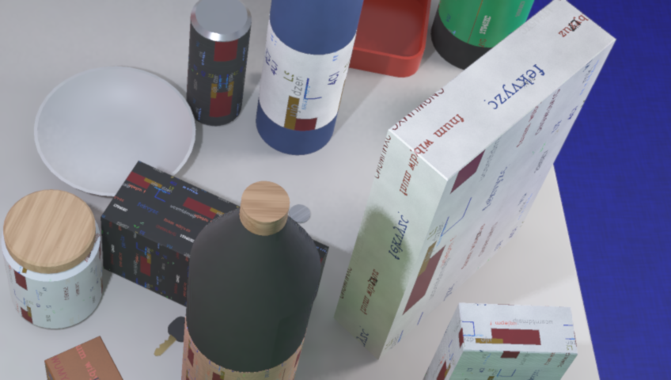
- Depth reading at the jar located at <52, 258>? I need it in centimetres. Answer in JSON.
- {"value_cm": 93.5}
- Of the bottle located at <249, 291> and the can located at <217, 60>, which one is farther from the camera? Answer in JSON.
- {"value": "can"}
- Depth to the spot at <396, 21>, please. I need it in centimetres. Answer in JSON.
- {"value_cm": 125.3}
